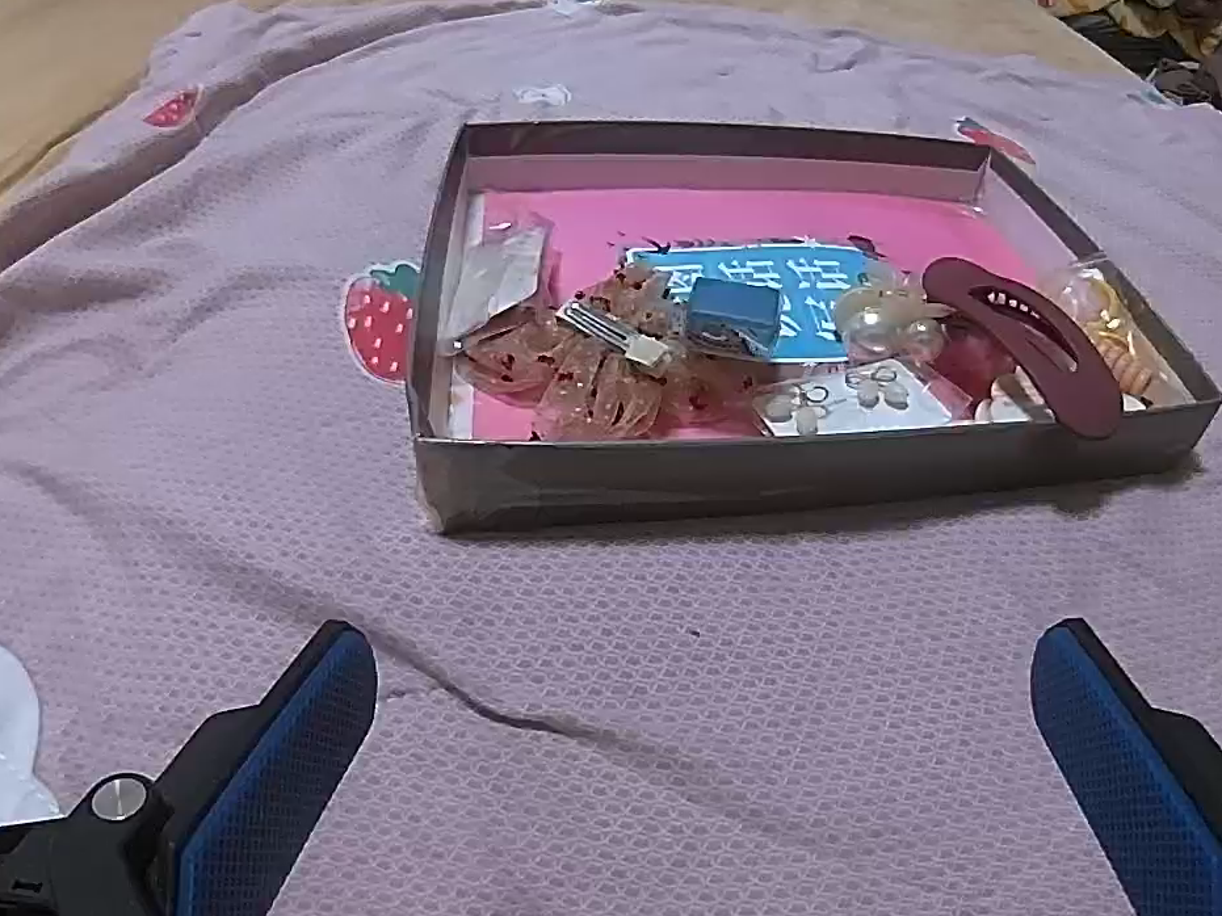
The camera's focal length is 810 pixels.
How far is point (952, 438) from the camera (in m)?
0.252
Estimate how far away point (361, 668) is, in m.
0.105
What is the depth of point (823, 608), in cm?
23.9
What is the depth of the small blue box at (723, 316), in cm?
26.7
